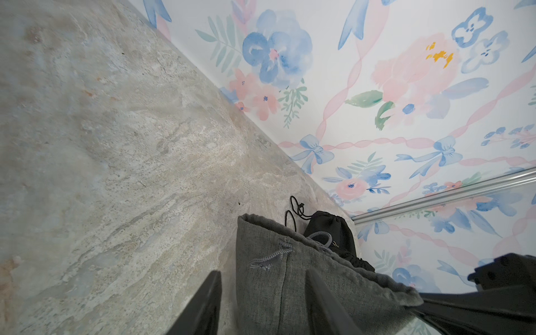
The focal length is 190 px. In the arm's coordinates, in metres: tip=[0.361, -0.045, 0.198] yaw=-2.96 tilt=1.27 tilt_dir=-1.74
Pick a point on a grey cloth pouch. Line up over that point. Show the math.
Grey cloth pouch: at (377, 303)
Where the gripper would land: (133, 299)
Gap right in the picture ≈ 0.127 m
Gap up in the picture ≈ -0.006 m
Picture right, in the arm's axes = (cos(yaw), sin(yaw)) = (cos(-2.96), sin(-2.96)) = (-0.984, -0.181)
Picture up, in the arm's axes = (-sin(yaw), cos(yaw)) = (0.181, -0.984)
Move = gap right × picture right + gap up × picture up = 0.127 × (-0.984, -0.181) + (-0.006) × (0.181, -0.984) = (-0.126, -0.017) m
New position = tip + move = (0.361, -0.045) + (-0.126, -0.017) = (0.235, -0.062) m
Length of the move = √((-0.126)² + (-0.017)²) = 0.127 m
Lined up before moving (within 0.02 m)? 0.127 ≥ 0.02, so no
